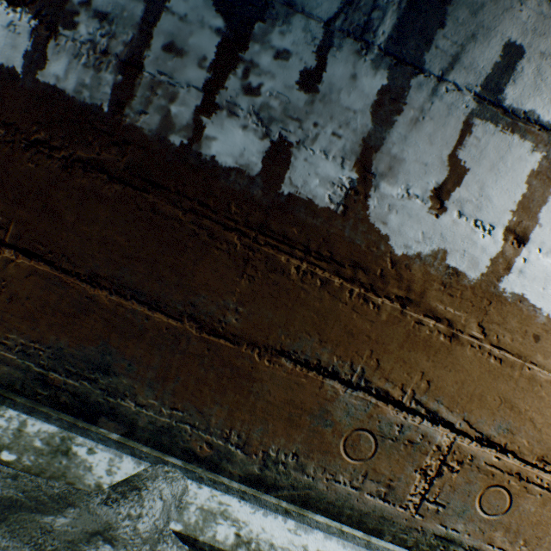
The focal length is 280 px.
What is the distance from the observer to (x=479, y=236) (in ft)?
2.84

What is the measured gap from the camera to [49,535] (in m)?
0.66

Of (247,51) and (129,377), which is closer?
(247,51)

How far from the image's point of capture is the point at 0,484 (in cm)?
76

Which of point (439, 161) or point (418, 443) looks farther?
point (418, 443)

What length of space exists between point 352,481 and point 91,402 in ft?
2.97

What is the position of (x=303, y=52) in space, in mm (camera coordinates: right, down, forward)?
(83, -657, 813)

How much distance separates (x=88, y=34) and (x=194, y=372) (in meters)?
1.06

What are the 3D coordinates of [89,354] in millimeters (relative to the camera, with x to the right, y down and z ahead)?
(-596, 253, 885)

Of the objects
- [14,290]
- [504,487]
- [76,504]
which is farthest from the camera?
[504,487]

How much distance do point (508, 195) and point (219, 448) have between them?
48.3 inches

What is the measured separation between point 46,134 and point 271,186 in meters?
0.69

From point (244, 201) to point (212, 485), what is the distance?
0.93 m

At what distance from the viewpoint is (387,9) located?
81 centimetres

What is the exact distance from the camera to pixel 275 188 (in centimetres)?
85

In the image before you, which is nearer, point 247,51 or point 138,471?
point 247,51

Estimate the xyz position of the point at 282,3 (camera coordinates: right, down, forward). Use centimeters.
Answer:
(2, -79, 80)

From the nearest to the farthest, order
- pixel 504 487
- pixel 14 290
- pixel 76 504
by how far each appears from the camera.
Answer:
pixel 76 504 < pixel 14 290 < pixel 504 487

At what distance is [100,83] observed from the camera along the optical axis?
815 mm

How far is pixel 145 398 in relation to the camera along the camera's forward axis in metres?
0.90

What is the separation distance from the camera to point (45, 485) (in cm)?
81

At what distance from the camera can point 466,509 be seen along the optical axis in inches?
37.2

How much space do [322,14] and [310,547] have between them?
65.0 inches
